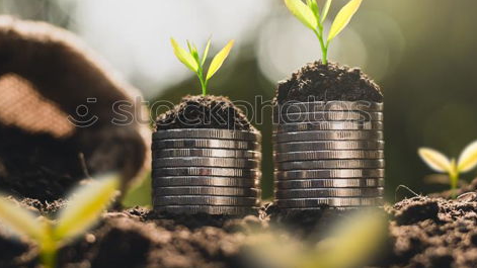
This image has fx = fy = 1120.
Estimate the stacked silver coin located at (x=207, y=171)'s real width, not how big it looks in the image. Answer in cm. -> 2.3 cm
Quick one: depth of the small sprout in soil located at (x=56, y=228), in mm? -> 214 mm
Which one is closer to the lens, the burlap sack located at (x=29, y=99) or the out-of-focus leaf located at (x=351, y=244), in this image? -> the out-of-focus leaf
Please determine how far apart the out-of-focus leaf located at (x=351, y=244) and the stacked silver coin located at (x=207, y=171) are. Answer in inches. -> 2.3 in
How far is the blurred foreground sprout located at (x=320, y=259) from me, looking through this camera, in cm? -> 19.4 cm
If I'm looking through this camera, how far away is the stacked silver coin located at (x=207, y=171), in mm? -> 244 mm
